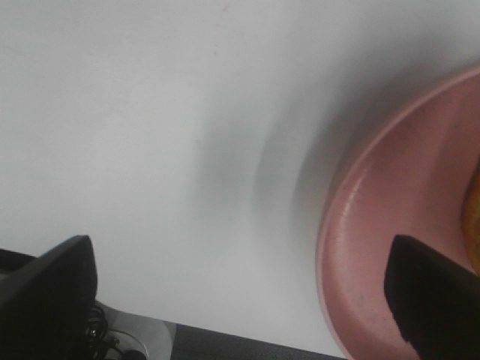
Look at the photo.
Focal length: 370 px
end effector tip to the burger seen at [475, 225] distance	6 inches
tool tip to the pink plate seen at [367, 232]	5 inches
